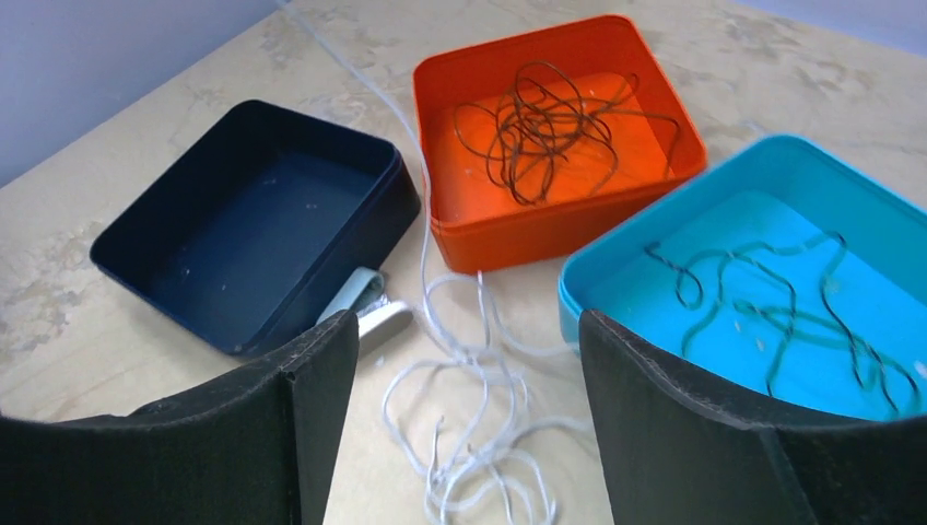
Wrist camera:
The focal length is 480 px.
Based on the image, is the navy tray at (281,207) less than 12 cm across?
A. Yes
B. No
B.

Horizontal direction for moving the orange tray at (496,234) to the navy tray at (281,207)? (left/right)
A. right
B. left
B.

